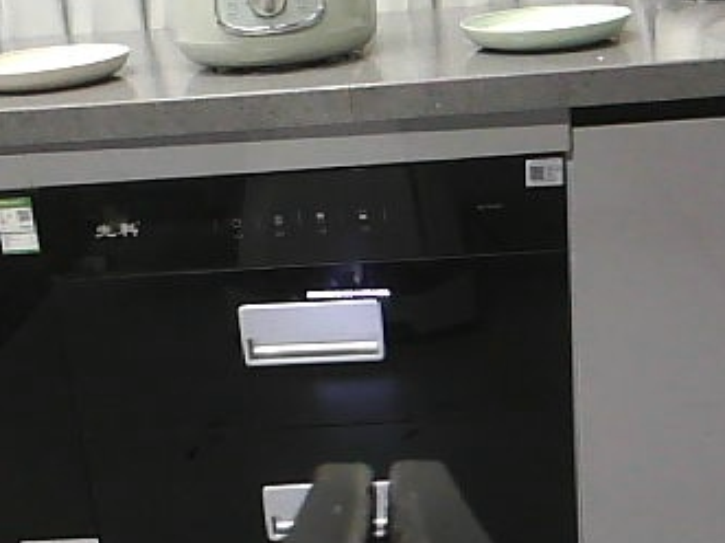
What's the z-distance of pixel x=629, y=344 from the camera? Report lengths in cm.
That's 121.8 cm.
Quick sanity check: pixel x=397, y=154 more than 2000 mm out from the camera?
no
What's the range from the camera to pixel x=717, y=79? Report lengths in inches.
Pixel x=717, y=79 sits about 43.0 in away.
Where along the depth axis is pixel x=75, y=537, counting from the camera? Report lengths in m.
Looks like 1.382 m.
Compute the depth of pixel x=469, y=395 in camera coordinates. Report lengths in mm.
It's 1258 mm away.
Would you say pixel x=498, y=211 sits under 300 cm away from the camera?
yes
